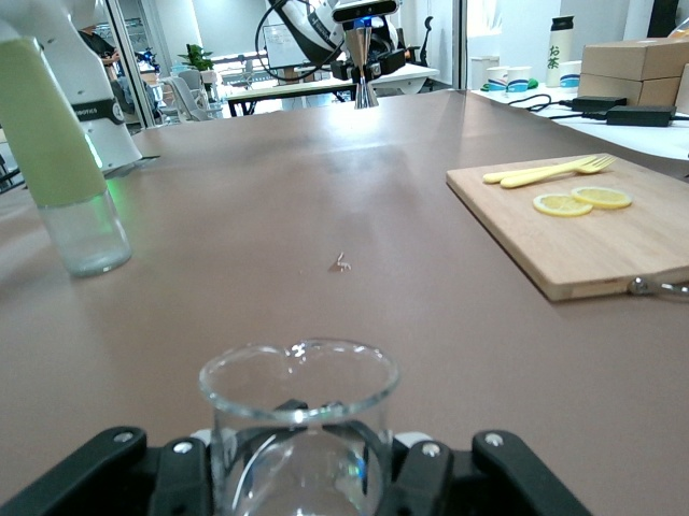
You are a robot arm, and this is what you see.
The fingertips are 7.4 centimeters off the table.
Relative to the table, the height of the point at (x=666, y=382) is 0.0 centimeters.
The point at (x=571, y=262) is 1.7 centimeters above the table.
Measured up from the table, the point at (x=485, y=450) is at 10.9 centimeters.
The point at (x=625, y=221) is 1.9 centimeters above the table.
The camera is 20.1 centimeters above the table.
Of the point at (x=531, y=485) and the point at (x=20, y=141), the point at (x=20, y=141) is higher.
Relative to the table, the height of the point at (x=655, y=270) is 1.8 centimeters.
